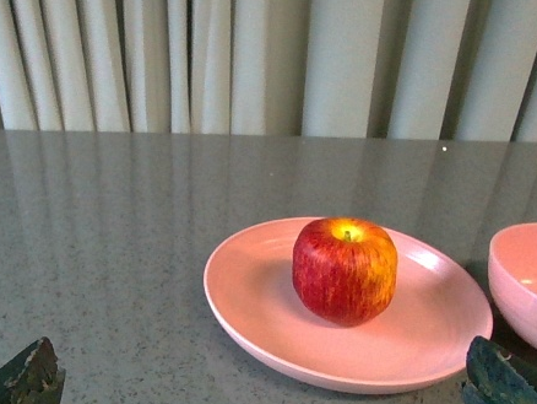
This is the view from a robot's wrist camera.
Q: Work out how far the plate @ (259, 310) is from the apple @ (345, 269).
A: Around 7.4 centimeters.
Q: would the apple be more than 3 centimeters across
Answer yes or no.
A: yes
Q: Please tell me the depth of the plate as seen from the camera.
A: Roughly 35.0 centimeters.
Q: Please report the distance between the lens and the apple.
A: Roughly 30.4 centimeters from the viewpoint.
